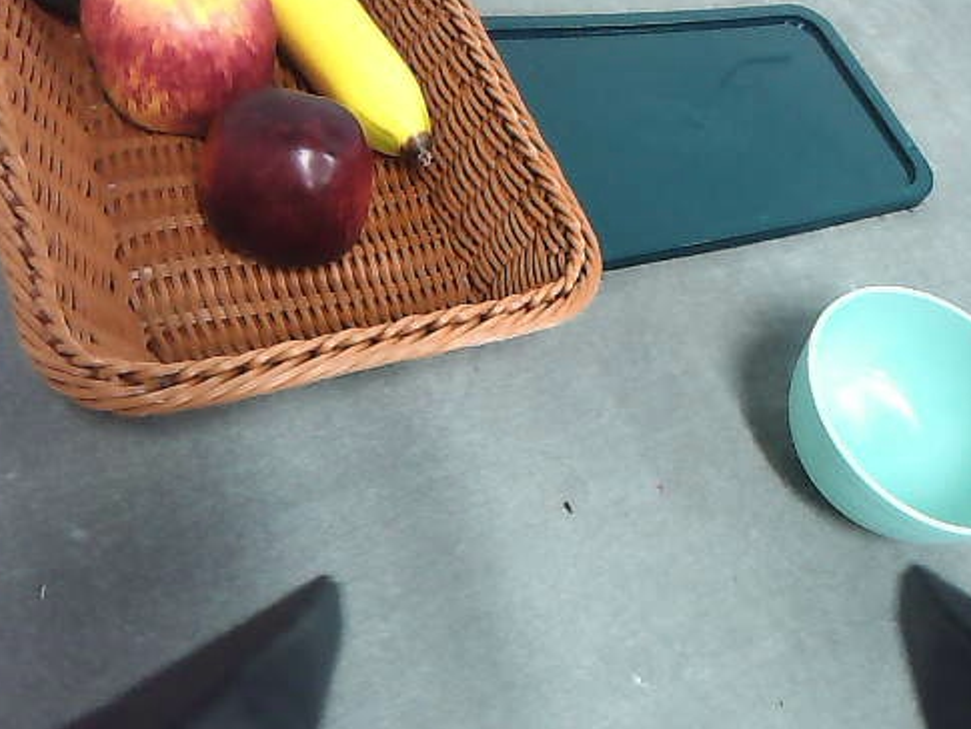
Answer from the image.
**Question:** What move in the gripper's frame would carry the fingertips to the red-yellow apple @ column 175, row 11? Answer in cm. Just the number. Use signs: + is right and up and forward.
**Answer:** (-16.2, 8.0, 24.9)

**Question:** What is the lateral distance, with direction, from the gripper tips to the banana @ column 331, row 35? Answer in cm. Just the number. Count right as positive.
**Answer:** -12.3

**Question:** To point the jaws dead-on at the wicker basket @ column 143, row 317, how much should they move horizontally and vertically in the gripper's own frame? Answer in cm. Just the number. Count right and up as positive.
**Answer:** (-17.8, -2.6)

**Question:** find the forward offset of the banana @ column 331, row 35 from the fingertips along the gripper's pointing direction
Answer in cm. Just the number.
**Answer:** 30.3

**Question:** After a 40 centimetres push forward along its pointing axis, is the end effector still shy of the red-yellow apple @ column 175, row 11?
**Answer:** No.

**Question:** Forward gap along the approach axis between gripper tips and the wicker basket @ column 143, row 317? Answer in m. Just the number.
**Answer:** 0.218

